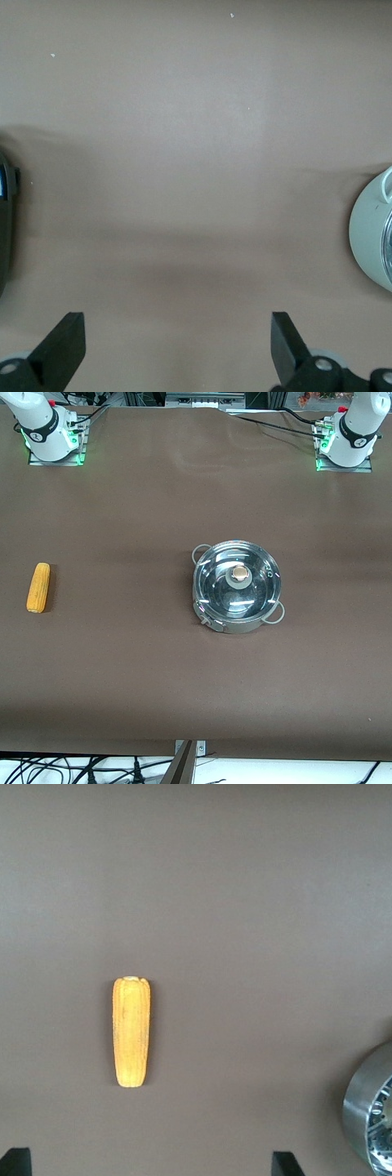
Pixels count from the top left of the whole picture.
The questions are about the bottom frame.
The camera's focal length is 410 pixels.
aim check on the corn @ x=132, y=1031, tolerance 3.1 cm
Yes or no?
no
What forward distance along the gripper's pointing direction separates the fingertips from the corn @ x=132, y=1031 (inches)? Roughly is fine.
15
